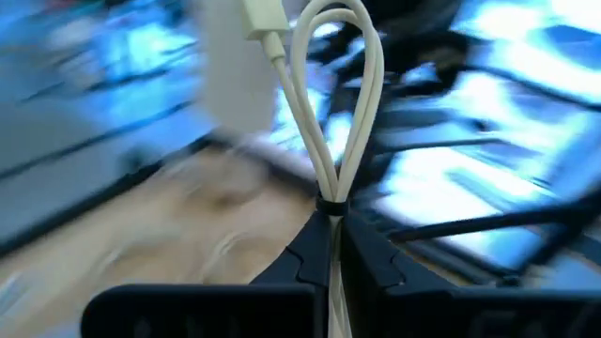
Input: Depth of the spot at (212, 73) from the viewer?
(a) 25.5 centimetres
(b) 45.6 centimetres
Output: b
Input: For the log: distance between the spot at (485, 222) and the spot at (337, 212)?
(a) 31.7 centimetres
(b) 103.3 centimetres
(c) 57.2 centimetres
(d) 186.3 centimetres
Output: c
Input: depth from camera for the spot at (197, 172)
(a) 64.0 centimetres
(b) 331.0 centimetres
(c) 191.4 centimetres
(d) 110.7 centimetres
Output: a
Input: The spot at (485, 222) is how far from the camera?
(a) 5.8 centimetres
(b) 26.4 centimetres
(c) 56.2 centimetres
(d) 12.4 centimetres
Output: c
